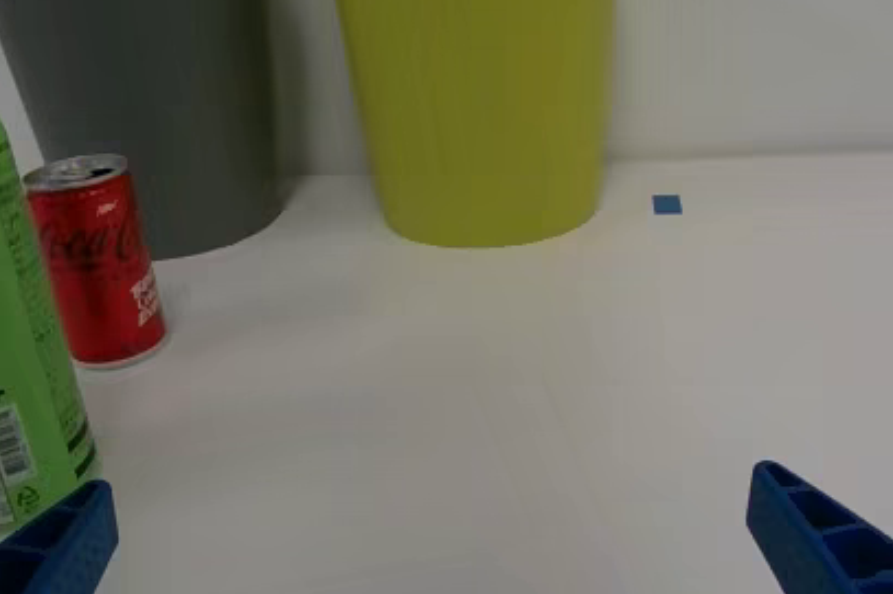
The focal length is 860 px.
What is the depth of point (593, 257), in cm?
54.5
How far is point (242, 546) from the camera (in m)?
0.327
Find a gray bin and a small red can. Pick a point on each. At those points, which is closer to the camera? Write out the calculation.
Gray bin: pixel (167, 42), depth ≈ 53.8 cm
Small red can: pixel (86, 224), depth ≈ 42.6 cm
Depths: 42.6 < 53.8
Closer: small red can
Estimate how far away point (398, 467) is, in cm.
36.4
